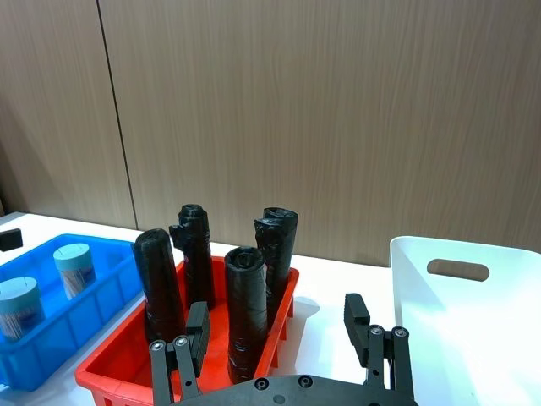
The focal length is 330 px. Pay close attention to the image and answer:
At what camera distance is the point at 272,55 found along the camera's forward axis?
0.544 metres

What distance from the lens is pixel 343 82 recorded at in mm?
525

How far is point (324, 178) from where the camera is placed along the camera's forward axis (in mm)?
590

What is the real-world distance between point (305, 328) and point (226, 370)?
0.413ft

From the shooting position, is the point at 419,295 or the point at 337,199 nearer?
the point at 419,295

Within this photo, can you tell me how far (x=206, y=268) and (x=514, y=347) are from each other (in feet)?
1.383

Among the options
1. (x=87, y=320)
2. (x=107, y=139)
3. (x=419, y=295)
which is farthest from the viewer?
(x=107, y=139)

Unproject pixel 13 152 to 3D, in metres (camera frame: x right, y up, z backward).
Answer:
(-0.623, 0.123, -0.802)

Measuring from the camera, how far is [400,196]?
0.561 m

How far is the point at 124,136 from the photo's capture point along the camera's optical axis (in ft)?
2.260

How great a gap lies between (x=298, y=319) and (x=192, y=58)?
0.474 m

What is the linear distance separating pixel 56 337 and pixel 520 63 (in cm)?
69.0

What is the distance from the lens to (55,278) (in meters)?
0.568

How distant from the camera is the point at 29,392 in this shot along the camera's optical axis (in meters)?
0.375

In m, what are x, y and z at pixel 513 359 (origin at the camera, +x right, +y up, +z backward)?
(0.304, -0.195, -0.411)

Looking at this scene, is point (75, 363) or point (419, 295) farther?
point (419, 295)

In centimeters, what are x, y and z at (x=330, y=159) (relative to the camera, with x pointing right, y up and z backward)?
(10.7, 7.6, -57.5)

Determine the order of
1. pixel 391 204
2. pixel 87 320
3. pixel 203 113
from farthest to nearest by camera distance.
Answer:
pixel 203 113
pixel 391 204
pixel 87 320

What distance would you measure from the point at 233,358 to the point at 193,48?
500mm

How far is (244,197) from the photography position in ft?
2.141

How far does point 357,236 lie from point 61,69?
682 mm

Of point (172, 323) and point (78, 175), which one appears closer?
point (172, 323)

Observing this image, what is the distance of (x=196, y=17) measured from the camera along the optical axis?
1.838 ft
